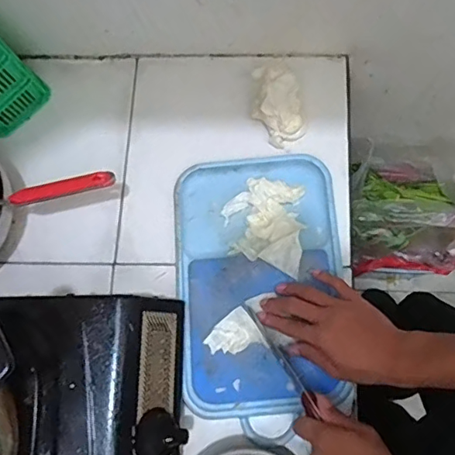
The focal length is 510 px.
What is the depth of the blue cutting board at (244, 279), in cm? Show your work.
Edges: (236, 159), (255, 434)
Physical size ~ 33.1 cm
Apparent size = sqrt((255 - 236)**2 + (434 - 159)**2) = 276 px
Depth = focal length * physical size / apparent size = 510 * 33.1 / 276 = 61.2 cm
